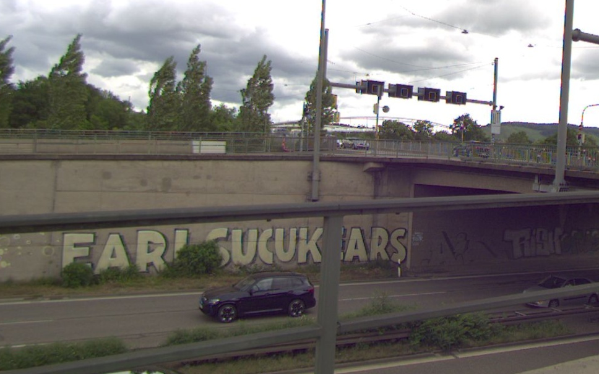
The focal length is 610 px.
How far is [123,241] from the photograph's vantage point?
3309cm

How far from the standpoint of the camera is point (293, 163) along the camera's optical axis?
35713mm

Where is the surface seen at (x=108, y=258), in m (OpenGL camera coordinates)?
(-9.18, -3.35, -32.85)

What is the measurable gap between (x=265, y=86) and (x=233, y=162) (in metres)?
13.6

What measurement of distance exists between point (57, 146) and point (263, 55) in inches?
624

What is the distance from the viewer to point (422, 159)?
3545 cm

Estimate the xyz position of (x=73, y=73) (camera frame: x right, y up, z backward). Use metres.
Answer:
(-13.99, 7.01, -41.62)

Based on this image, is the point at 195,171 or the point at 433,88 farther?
the point at 433,88

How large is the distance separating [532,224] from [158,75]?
28088 millimetres

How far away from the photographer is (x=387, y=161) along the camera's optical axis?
37.8 metres

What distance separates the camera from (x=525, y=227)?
41.9 metres

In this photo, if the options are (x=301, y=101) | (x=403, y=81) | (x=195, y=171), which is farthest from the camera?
(x=403, y=81)

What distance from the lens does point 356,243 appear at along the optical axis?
3730 cm

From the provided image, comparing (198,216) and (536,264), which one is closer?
(198,216)

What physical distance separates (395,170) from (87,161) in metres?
17.1

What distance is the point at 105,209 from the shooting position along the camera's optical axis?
32.7m

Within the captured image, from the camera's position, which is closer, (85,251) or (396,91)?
(85,251)

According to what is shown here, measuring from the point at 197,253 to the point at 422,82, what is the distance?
106 ft

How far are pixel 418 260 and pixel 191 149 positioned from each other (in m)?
15.8

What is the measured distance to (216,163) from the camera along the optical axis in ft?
112

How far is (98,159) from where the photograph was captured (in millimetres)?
32373

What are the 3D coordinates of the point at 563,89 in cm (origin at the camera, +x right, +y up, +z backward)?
(1083, 380, -2349)

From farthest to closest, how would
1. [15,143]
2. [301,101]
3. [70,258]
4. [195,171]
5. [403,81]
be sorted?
1. [403,81]
2. [301,101]
3. [15,143]
4. [195,171]
5. [70,258]
